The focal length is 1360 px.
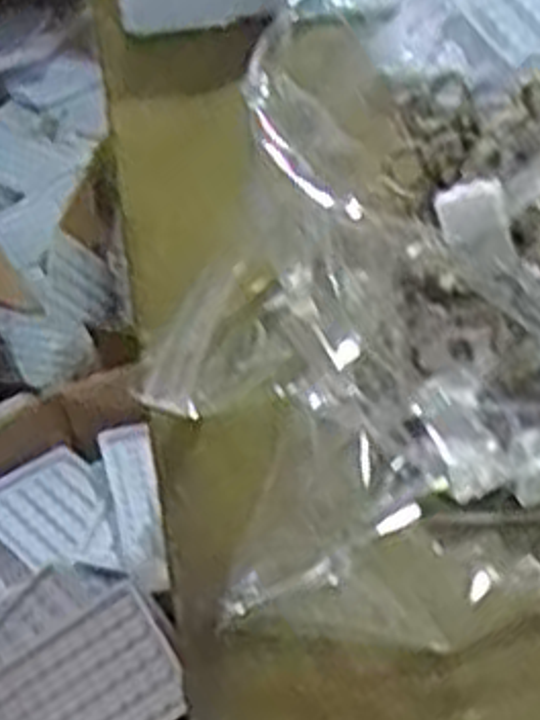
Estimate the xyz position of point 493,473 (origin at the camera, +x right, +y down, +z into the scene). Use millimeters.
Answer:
(64, 32, 391)

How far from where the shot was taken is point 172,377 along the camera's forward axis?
385mm

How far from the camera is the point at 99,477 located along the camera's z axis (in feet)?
3.276

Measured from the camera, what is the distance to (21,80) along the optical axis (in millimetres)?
1782

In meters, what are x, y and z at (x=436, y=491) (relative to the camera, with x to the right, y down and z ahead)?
(0.047, 0.037, 0.389)

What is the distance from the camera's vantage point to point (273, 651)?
0.363 meters

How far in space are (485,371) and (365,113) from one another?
4.32 inches

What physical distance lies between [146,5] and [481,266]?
0.272m

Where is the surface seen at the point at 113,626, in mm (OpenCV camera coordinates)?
(-102, 173, 893)

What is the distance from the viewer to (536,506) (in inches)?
15.35

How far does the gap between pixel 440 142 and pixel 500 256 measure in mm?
60

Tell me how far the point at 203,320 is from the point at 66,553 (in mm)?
606

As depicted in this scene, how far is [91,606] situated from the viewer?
89.9 centimetres

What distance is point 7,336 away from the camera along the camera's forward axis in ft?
4.676

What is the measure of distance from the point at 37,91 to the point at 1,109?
5.7 centimetres

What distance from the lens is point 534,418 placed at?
0.386 metres

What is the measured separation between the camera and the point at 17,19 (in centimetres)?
196.6
